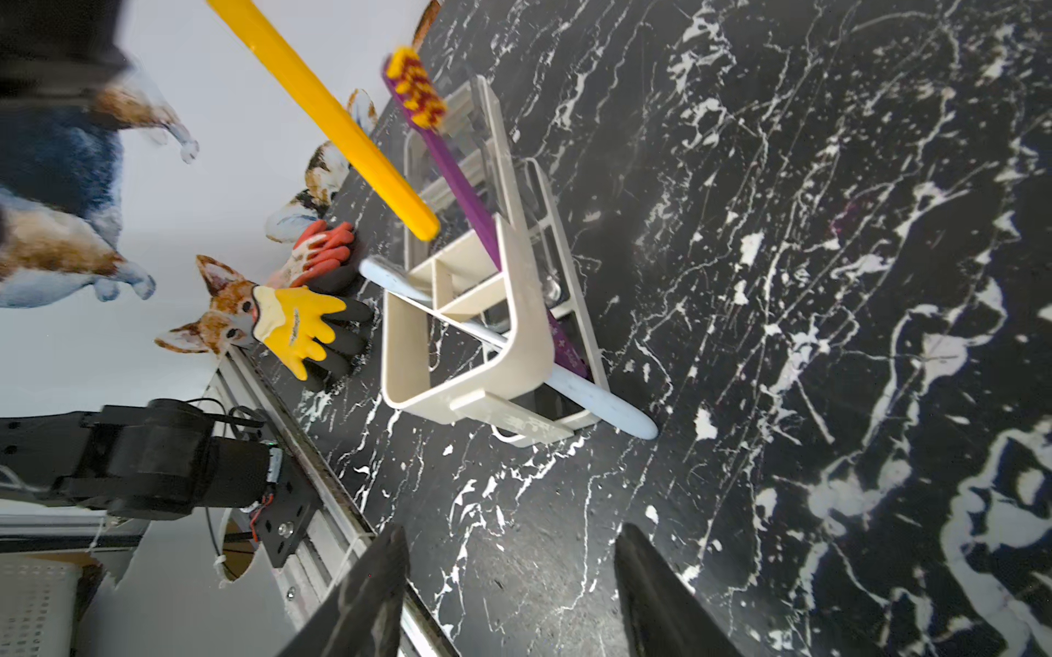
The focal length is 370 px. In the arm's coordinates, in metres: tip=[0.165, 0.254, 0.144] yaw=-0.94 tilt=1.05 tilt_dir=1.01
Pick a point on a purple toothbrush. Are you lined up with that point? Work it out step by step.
Purple toothbrush: at (456, 176)
Spot straight below the gripper: (651, 539)
Gap right in the image ≈ -0.025 m
Gap up in the image ≈ 0.132 m
Image right, in the arm's axes = (cos(yaw), sin(yaw)) = (cos(-0.94), sin(-0.94)) = (0.590, -0.808)
Image up, in the arm's axes = (-sin(yaw), cos(yaw)) = (0.808, 0.590)
Move = gap right * image right + gap up * image up = -0.025 * (0.590, -0.808) + 0.132 * (0.808, 0.590) = (0.092, 0.098) m
Goal = tip + move = (0.165, 0.254) + (0.092, 0.098) = (0.257, 0.352) m
Length of the move = sqrt(0.092^2 + 0.098^2) = 0.134 m
Lined up (within 0.02 m)? 0.134 >= 0.02, so no
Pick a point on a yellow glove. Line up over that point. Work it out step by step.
Yellow glove: at (301, 330)
Spot straight below the gripper: (651, 539)
Gap right in the image ≈ -0.358 m
Gap up in the image ≈ 0.200 m
Image right, in the arm's axes = (cos(yaw), sin(yaw)) = (cos(-0.94), sin(-0.94)) = (0.590, -0.808)
Image up, in the arm's axes = (-sin(yaw), cos(yaw)) = (0.808, 0.590)
Move = gap right * image right + gap up * image up = -0.358 * (0.590, -0.808) + 0.200 * (0.808, 0.590) = (-0.050, 0.407) m
Goal = tip + move = (0.165, 0.254) + (-0.050, 0.407) = (0.115, 0.661) m
Length of the move = sqrt((-0.050)^2 + 0.407^2) = 0.410 m
Lined up before moving (within 0.02 m)? 0.410 >= 0.02, so no
